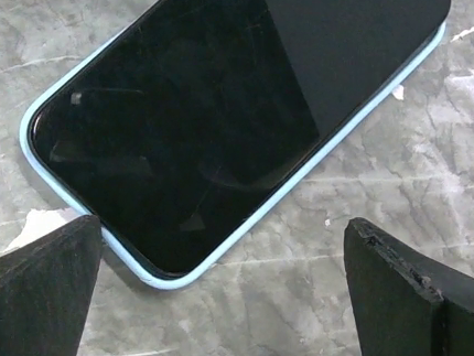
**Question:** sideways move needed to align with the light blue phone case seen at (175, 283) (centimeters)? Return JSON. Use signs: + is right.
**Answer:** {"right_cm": -1.6}

